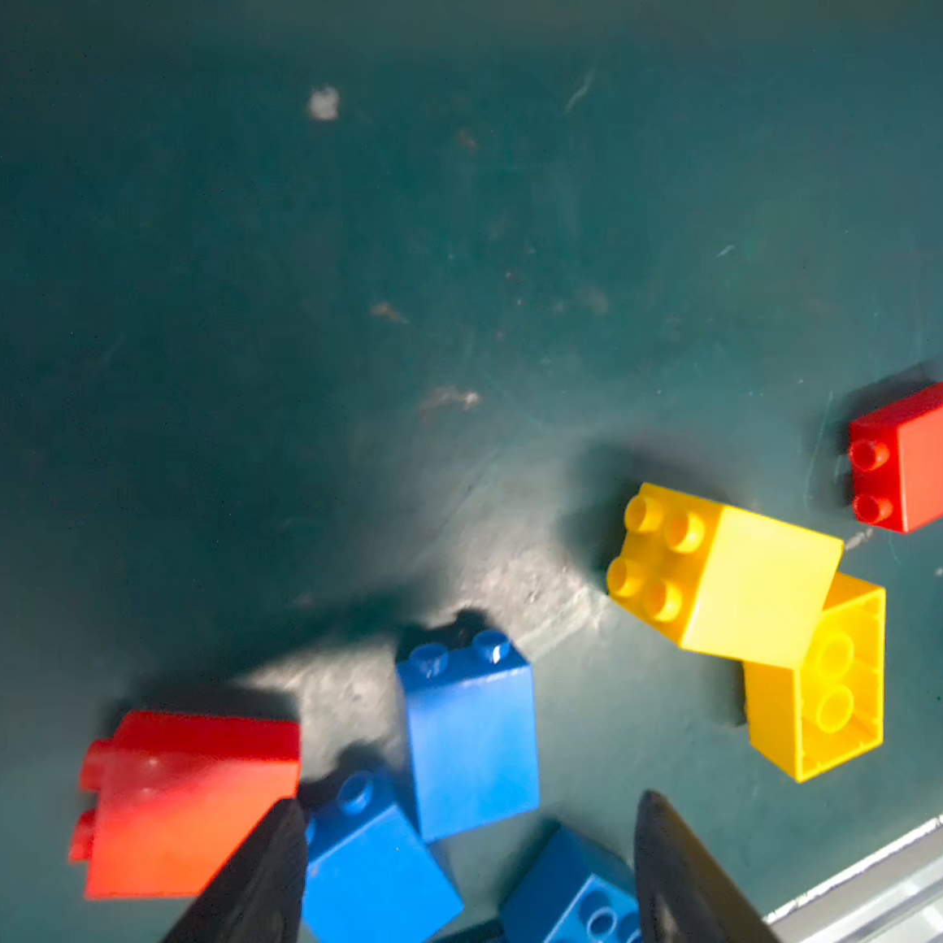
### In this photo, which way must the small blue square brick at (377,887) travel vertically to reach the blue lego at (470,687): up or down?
up

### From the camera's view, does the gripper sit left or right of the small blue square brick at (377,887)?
right

